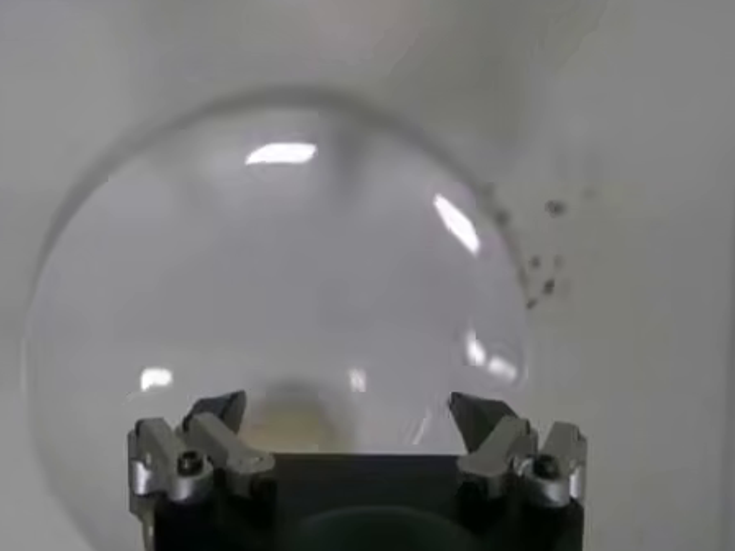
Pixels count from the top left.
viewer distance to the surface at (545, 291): 0.39 metres.
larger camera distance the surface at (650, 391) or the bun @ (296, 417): The surface at (650, 391).
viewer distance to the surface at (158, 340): 0.33 metres.
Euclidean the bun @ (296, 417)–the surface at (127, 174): 0.18 metres.
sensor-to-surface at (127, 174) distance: 0.31 metres.
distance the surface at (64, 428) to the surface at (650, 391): 0.41 metres.
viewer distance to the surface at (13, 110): 0.31 metres.
